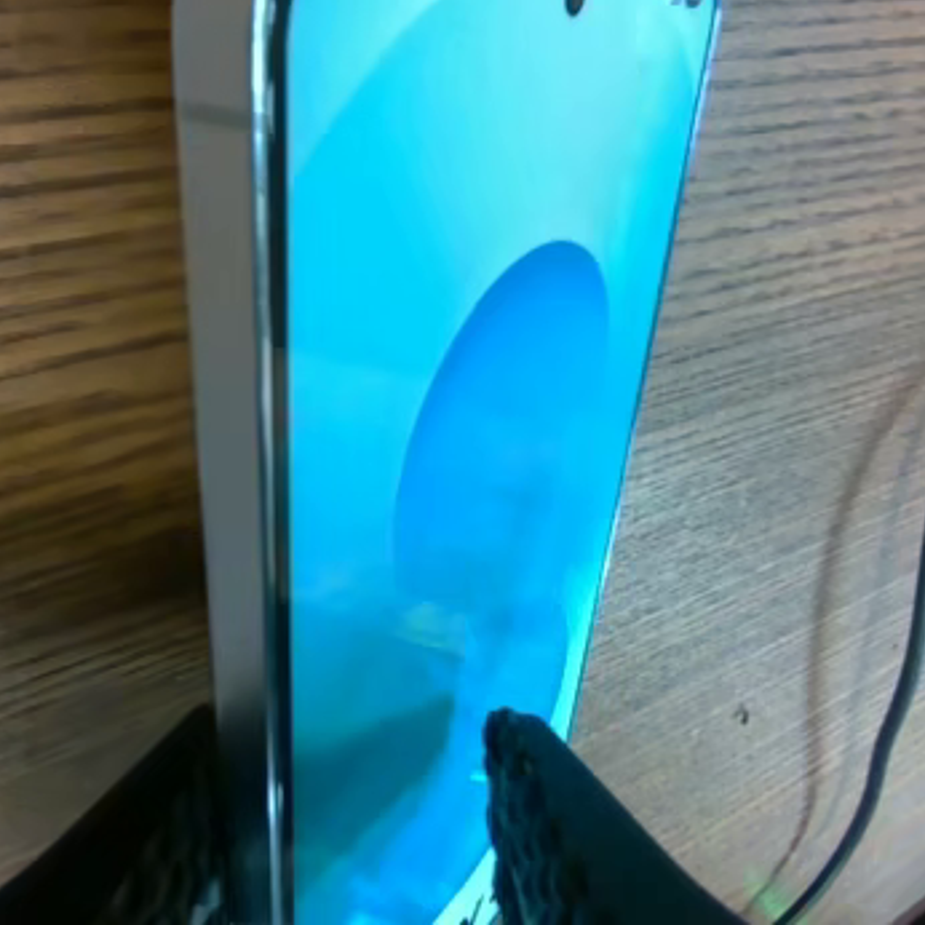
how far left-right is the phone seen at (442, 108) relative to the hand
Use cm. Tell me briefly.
Estimate: 0.6 cm to the right.
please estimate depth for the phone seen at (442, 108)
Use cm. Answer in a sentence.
It's about 6.9 cm away.
